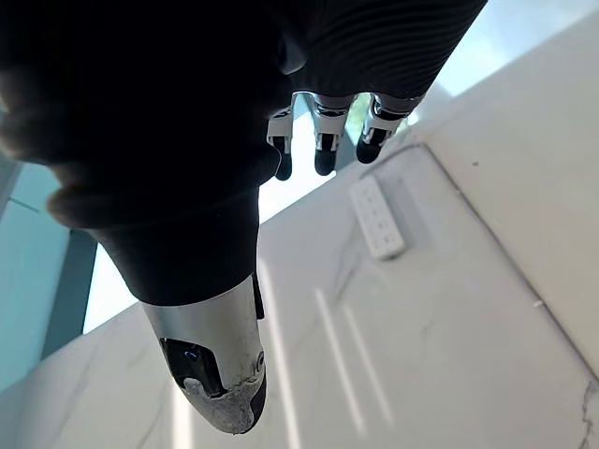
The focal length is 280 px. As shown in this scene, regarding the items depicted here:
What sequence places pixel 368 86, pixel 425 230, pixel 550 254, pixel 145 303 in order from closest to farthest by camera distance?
pixel 145 303 → pixel 368 86 → pixel 550 254 → pixel 425 230

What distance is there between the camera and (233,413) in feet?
0.245

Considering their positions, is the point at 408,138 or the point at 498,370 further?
the point at 408,138

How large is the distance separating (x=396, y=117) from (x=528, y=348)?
0.473 meters

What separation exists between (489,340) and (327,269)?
0.319 meters

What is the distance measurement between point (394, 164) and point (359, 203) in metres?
0.118

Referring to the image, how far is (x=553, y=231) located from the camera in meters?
0.375

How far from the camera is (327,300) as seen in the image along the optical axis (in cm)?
62.0

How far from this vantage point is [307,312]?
0.632 meters

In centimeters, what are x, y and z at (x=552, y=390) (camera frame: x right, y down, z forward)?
(36.3, 21.5, 38.5)

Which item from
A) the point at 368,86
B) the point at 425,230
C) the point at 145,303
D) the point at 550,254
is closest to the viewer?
the point at 145,303

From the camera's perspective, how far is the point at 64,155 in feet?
0.162

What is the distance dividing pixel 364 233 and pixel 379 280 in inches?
4.24

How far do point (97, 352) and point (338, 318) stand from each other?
0.703 m

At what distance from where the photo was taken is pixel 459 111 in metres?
0.511

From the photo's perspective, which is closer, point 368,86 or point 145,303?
point 145,303

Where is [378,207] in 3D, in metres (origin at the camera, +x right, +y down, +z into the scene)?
(0.191, -0.064, 0.623)

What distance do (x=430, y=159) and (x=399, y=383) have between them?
443 mm

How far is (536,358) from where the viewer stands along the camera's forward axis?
0.407 m

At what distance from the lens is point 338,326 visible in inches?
23.04

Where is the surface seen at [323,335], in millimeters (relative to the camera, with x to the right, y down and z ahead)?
(66, 209, 595)

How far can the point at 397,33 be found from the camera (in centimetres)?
7.1
